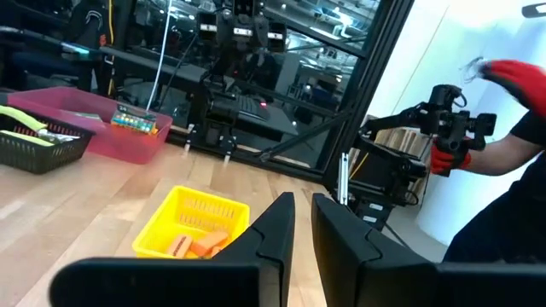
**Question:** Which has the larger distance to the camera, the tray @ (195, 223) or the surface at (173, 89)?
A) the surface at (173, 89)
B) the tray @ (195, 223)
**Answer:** A

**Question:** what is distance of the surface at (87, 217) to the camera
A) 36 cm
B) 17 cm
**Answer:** A

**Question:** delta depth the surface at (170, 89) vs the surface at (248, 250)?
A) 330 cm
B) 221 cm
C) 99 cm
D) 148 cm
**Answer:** C

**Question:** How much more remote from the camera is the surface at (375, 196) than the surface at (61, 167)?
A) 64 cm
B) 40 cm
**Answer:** B

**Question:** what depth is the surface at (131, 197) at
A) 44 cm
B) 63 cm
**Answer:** A

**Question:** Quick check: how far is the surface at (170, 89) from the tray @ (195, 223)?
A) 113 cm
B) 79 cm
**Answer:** B

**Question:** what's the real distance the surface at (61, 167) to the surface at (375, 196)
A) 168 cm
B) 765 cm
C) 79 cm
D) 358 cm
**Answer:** C

